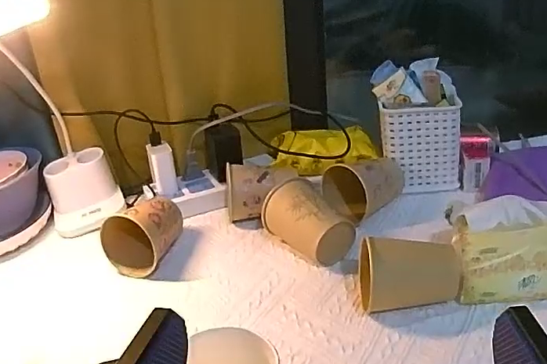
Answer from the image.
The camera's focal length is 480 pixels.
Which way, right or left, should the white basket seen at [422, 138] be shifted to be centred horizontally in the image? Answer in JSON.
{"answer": "left"}
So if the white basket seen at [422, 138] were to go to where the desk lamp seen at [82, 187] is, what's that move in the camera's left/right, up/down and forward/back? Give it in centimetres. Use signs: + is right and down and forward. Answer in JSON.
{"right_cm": -44.0, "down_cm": 6.1, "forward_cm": -0.9}
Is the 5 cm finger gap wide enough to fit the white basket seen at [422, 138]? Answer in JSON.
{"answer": false}
